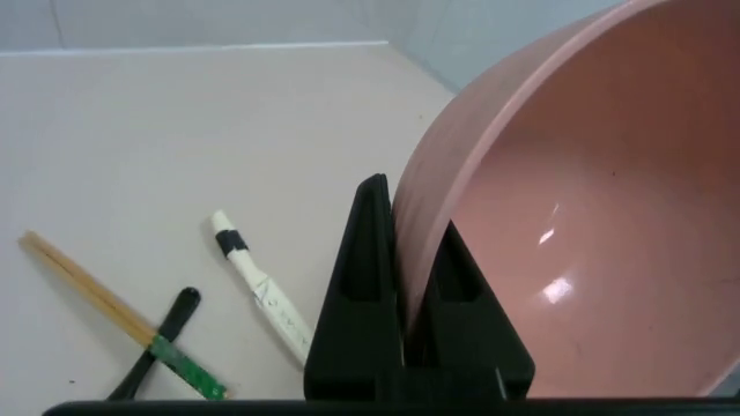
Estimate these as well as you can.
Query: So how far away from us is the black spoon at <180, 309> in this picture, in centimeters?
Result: 32.1 centimeters
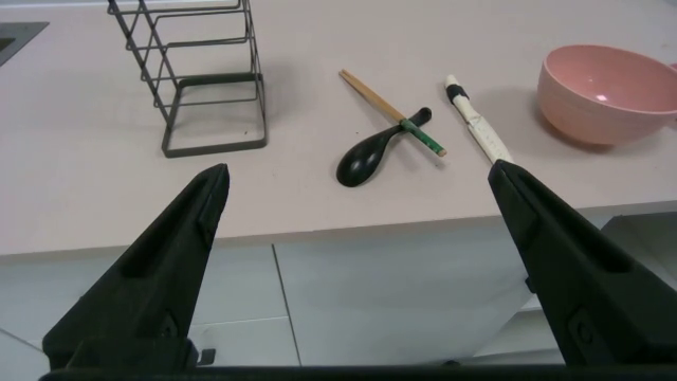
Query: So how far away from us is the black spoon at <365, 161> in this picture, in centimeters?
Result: 34.8 centimeters
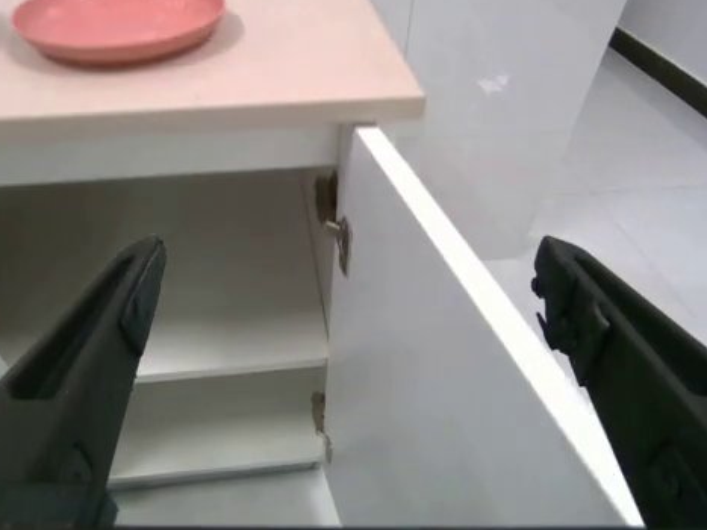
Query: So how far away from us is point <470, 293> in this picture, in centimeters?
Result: 24.4 centimeters
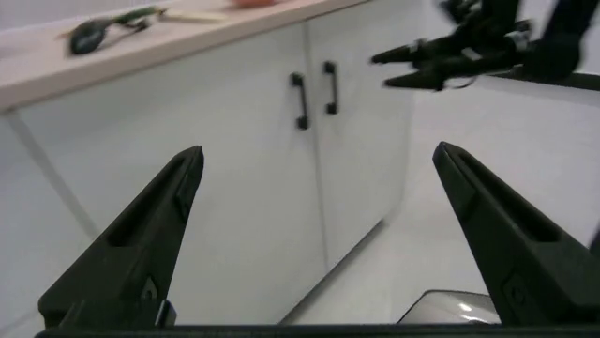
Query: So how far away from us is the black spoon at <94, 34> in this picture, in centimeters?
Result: 35.6 centimeters
